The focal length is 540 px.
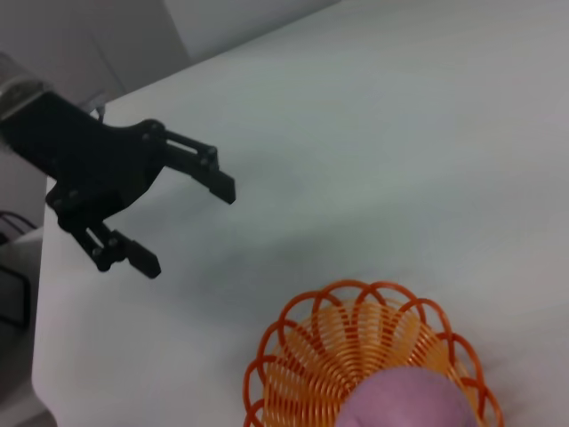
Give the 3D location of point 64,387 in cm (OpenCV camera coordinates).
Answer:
(-15.8, 12.1, 38.1)

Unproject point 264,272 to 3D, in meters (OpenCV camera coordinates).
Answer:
(-0.019, 0.043, 0.402)

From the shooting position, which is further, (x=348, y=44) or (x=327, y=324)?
(x=348, y=44)

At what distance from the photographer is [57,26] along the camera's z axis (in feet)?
3.181

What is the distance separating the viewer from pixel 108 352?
391 millimetres

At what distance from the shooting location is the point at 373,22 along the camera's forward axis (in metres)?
0.624

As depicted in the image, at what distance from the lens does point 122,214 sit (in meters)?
0.504

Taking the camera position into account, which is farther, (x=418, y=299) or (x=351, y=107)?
(x=351, y=107)

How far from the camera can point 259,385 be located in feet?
1.113

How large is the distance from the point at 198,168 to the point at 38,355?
19.0 centimetres

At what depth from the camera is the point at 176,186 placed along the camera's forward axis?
51.2cm

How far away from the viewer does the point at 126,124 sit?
626 mm

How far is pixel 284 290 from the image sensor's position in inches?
15.12

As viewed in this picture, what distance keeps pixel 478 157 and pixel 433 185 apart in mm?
43

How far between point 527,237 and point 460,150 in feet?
0.337

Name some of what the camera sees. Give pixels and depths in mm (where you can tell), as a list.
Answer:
- peach [404,403]
- basket [303,361]: 315 mm

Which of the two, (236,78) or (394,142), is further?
(236,78)

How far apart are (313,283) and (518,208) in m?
0.151
